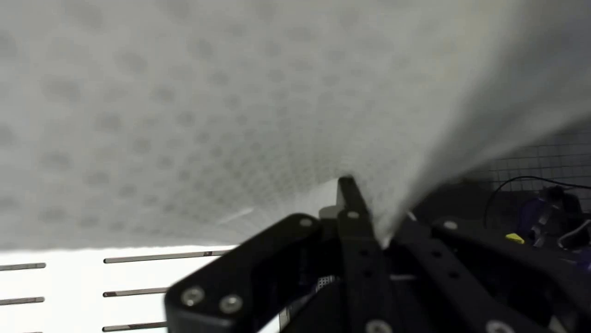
<question>Would you say the spot at (404, 301) or the spot at (473, 242) is farther from the camera?</question>
<answer>The spot at (473, 242)</answer>
<question>Check which of the spot at (547, 272) and the spot at (382, 304) is farther from the camera.</question>
<answer>The spot at (547, 272)</answer>
<question>Which is closer: the spot at (569, 278), the spot at (323, 216)?</question>
<answer>The spot at (569, 278)</answer>
